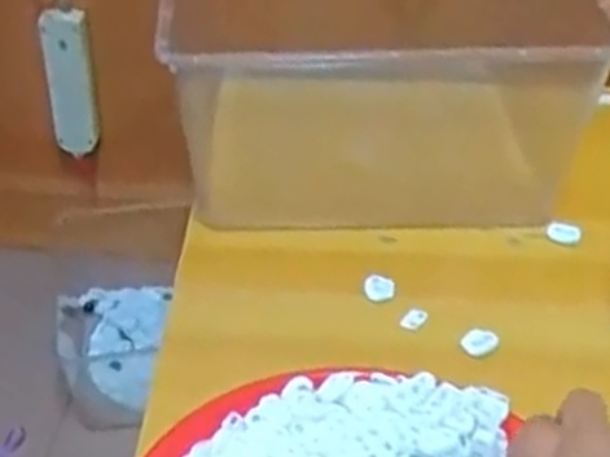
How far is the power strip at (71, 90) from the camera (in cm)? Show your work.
Endpoints: (58, 3), (82, 158)
Physical span ≈ 19.6 cm
Apparent span = √((82 - 58)² + (158 - 3)²) = 157 px
Focal length ≈ 1040 px
Distance = focal length × physical span / apparent span = 1040 × 19.6 / 157 = 129.8 cm
